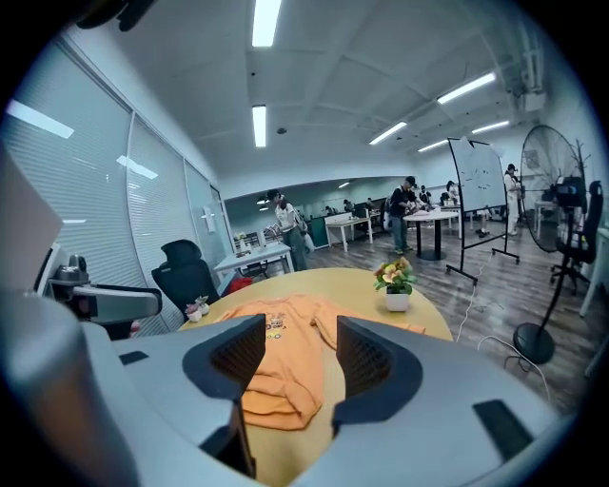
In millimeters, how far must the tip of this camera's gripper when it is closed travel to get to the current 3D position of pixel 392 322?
375

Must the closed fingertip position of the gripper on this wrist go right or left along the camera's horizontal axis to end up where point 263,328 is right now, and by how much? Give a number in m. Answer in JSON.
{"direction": "left", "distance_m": 0.020}

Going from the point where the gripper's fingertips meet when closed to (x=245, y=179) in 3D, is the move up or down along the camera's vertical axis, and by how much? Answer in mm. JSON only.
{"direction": "up", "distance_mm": 1881}

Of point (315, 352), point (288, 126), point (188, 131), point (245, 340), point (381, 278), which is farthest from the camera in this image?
point (288, 126)

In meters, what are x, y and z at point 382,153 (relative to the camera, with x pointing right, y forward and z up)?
(2.890, 4.198, 3.297)

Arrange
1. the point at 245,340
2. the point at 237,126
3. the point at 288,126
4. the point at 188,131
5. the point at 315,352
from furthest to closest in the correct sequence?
1. the point at 288,126
2. the point at 237,126
3. the point at 188,131
4. the point at 315,352
5. the point at 245,340

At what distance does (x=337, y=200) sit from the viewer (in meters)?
5.020

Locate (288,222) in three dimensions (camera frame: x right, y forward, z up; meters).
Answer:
(-0.184, 2.144, 0.361)

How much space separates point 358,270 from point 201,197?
2.624 meters

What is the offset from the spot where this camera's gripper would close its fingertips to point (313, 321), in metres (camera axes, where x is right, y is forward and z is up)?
(0.044, 0.290, -0.173)

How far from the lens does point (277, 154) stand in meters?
3.611

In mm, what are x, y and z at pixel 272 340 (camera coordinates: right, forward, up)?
(-83, 373, -276)

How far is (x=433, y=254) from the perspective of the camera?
2023 mm

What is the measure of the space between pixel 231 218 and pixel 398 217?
4.402m

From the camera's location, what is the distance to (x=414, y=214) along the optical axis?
209.5cm

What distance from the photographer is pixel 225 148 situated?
2942 mm

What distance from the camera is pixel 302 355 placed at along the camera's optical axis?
0.297m

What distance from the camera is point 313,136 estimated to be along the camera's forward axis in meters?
3.645

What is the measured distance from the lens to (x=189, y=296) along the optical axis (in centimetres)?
82.2

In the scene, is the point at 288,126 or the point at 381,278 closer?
the point at 381,278

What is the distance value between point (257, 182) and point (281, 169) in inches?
29.93

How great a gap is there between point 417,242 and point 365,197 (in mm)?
3373

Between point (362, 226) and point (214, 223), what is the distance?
13.340 ft

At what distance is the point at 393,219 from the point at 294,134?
132.34 inches

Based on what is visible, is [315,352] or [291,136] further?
[291,136]

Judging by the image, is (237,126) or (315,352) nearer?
(315,352)

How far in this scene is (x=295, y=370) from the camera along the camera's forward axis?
0.251 metres
